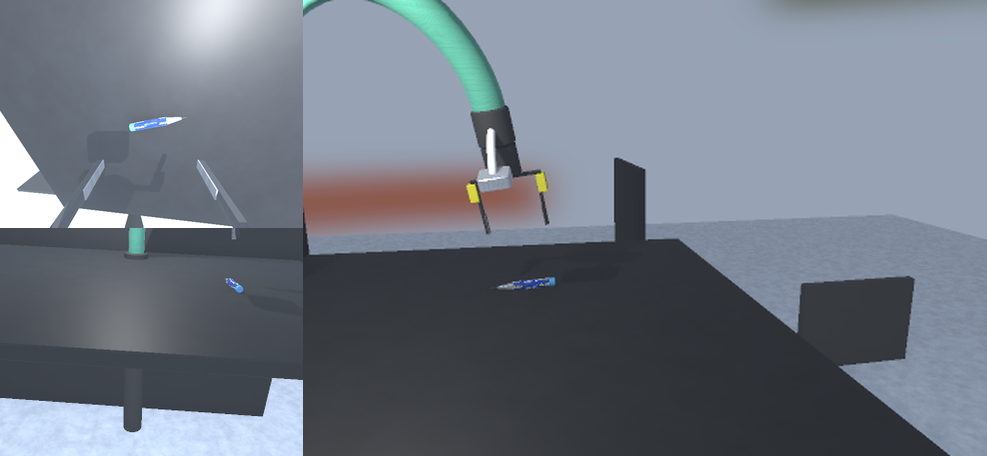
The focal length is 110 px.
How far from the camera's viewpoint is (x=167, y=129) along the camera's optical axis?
25.4cm

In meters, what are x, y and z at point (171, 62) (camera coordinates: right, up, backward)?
(0.036, 0.090, -0.200)

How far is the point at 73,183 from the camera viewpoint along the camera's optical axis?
0.391m

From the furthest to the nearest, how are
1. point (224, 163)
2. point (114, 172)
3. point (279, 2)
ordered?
point (114, 172), point (224, 163), point (279, 2)

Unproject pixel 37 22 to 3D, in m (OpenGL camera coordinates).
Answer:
(-0.209, 0.168, -0.209)

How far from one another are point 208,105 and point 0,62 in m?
0.460

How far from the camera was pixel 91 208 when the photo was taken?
43.8cm

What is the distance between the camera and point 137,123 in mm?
245

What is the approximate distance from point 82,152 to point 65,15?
1.018 feet

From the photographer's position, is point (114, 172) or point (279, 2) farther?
point (114, 172)

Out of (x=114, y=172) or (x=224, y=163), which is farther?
(x=114, y=172)

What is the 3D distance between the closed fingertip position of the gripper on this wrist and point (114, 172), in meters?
0.259

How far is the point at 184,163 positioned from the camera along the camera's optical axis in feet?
0.929

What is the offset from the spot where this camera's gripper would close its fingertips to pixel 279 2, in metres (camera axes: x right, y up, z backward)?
(0.173, 0.207, -0.021)

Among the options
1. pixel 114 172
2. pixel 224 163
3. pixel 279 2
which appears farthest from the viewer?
pixel 114 172

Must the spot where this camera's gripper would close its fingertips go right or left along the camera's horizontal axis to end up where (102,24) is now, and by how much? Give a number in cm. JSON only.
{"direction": "left", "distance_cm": 8.3}

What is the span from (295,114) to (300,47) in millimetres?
111

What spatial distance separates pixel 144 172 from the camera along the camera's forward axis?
317mm

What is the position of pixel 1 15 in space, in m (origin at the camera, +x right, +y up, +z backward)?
(-0.283, 0.185, -0.214)

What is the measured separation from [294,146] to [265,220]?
0.253 metres

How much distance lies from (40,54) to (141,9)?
0.222m

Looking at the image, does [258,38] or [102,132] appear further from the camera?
[102,132]

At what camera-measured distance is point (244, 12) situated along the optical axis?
16.1 centimetres

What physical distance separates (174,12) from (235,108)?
0.641ft

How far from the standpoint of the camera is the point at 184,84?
0.694ft

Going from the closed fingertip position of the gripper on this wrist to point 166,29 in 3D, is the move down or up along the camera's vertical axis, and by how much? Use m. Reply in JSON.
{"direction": "up", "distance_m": 0.192}

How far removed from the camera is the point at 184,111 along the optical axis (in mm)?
232
